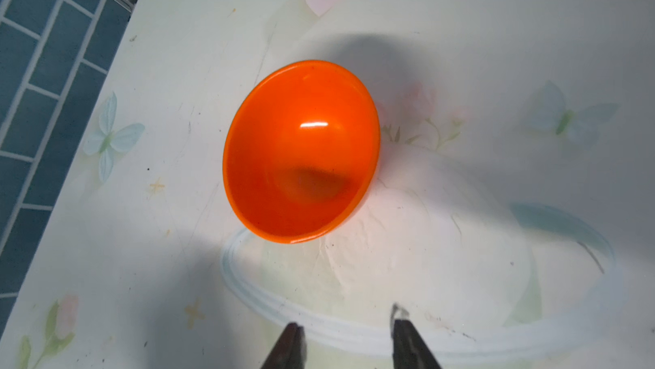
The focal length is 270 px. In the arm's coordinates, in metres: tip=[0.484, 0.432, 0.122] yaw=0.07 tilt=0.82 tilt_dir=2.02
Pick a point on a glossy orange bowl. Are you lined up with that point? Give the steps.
Glossy orange bowl: pixel (303, 137)
Spot straight below the gripper: (397, 297)
Offset right in the picture: about -0.066 m
Offset up in the picture: about 0.111 m
Picture right, in the arm's axes = (cos(yaw), sin(yaw)) = (cos(0.07), sin(0.07)) = (0.998, 0.070)
Picture up, in the arm's axes = (-sin(yaw), cos(yaw)) = (-0.070, 0.998)
Move = offset right * picture right + offset up * picture up = -0.066 * (0.998, 0.070) + 0.111 * (-0.070, 0.998) = (-0.074, 0.106) m
Target = tip + move = (0.484, 0.432) + (-0.074, 0.106) = (0.410, 0.538) m
Length of the move = sqrt((-0.074)^2 + 0.106^2) = 0.129 m
Lined up (within 0.02 m)? 0.129 >= 0.02, so no
